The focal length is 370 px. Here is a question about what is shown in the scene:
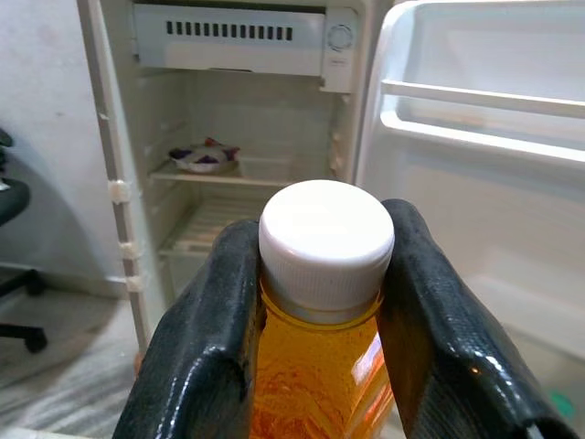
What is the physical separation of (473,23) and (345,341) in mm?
458

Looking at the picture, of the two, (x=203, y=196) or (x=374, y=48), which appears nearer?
(x=374, y=48)

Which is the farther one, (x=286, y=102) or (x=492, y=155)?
(x=286, y=102)

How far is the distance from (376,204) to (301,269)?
0.02m

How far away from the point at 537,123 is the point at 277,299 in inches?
15.85

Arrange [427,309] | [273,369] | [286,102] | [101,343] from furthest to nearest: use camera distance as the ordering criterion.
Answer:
[101,343] > [286,102] > [273,369] > [427,309]

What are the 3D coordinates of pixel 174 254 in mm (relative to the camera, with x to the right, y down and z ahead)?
(-258, 89, 814)

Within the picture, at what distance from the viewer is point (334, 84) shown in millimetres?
650

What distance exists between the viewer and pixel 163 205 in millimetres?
822

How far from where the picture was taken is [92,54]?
570mm

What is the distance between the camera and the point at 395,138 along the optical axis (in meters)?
0.45

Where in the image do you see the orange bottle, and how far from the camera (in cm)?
[315,385], 9.2 cm

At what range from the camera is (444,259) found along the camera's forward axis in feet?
0.24

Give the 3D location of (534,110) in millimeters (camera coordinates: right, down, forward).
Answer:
(239, -102, 364)

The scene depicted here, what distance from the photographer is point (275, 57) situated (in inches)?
24.93

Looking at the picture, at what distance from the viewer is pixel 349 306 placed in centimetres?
7.5

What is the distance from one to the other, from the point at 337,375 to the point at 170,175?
717mm

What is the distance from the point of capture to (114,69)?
1.943ft
